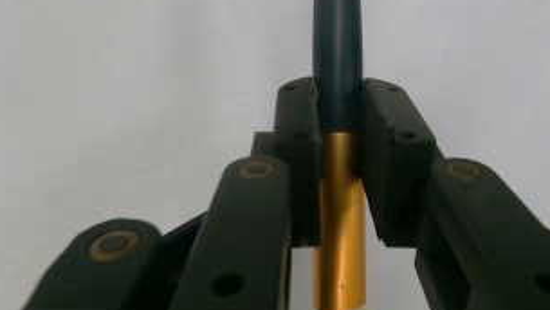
Is the gold collar at (338, 231) or is the surface at (242, 92) the farther one from the camera? Reply in plain English.
Of the gold collar at (338, 231) and the surface at (242, 92), the camera is farther from the surface at (242, 92).
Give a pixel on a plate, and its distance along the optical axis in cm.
I'd need a view that shows the plate, and this one doesn't.
So how far away from us is the surface at (161, 145) in this picture? Round it. Reply in plain English.
In this image, the depth of the surface at (161, 145) is roughly 15 centimetres.
